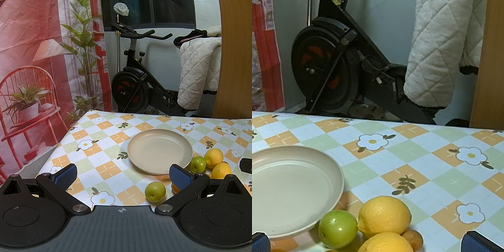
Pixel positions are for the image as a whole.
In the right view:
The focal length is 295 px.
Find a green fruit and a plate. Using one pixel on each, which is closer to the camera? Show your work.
Green fruit: pixel (338, 229), depth ≈ 33.3 cm
Plate: pixel (279, 191), depth ≈ 43.0 cm
Compare the depths: 33.3 < 43.0
Closer: green fruit
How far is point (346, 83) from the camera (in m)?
1.361
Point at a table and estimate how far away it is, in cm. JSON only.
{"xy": [497, 173], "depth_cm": 45.8}
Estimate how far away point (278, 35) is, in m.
1.455
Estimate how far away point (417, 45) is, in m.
0.848
